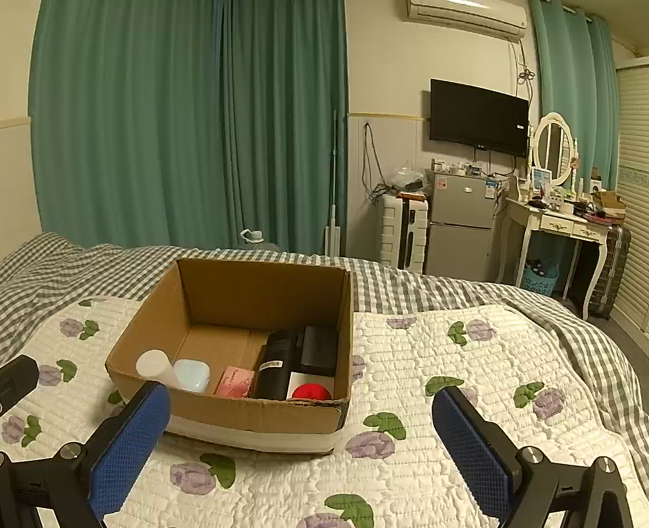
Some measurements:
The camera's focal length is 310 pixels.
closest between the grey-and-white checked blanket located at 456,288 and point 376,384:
point 376,384
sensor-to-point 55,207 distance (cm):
84.2
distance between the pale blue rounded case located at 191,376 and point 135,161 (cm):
135.9
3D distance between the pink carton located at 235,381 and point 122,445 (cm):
28.9
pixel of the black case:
320,352
